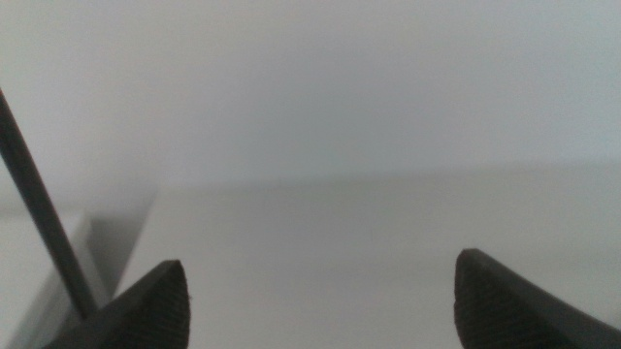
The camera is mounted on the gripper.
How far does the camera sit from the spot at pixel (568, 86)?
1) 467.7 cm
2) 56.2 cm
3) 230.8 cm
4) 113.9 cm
2

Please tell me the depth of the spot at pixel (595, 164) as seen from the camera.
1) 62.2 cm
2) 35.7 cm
1

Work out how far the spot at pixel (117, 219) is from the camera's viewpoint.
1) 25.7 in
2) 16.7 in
1

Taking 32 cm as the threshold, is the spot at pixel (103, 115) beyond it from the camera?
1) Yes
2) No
1

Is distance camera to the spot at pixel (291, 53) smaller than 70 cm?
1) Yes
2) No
1

